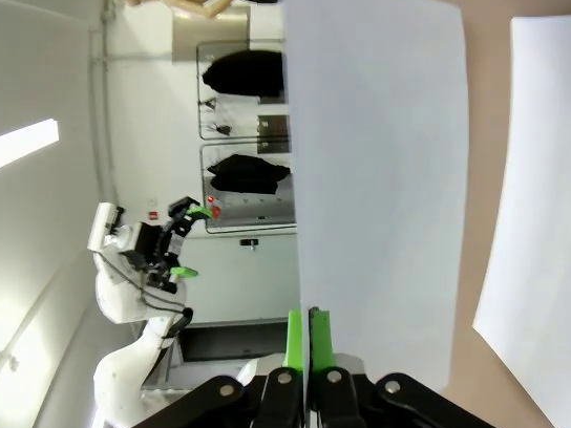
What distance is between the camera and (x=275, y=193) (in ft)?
14.47

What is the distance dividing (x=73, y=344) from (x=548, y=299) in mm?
3385

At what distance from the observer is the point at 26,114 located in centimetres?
226.9

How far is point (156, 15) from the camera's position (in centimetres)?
350.5

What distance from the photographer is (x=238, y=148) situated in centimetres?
402.3

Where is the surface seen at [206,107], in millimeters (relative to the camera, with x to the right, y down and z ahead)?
(-843, -1120, 3837)

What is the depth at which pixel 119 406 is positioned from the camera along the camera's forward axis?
71.8 cm

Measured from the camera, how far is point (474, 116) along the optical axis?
32.5 cm

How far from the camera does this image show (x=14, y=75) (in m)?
2.05

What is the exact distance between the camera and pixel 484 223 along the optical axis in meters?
0.33

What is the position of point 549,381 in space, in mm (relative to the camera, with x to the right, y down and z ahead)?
(206, 133, 226)

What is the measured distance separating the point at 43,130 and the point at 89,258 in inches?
52.88

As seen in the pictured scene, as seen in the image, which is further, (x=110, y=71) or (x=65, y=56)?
(x=110, y=71)

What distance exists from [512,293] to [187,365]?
531.0 cm

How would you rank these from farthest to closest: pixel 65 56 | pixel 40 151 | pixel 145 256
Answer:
pixel 65 56 > pixel 40 151 > pixel 145 256

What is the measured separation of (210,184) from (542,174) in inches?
158.65

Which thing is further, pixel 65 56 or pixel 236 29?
pixel 236 29

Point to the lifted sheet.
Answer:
[374,166]
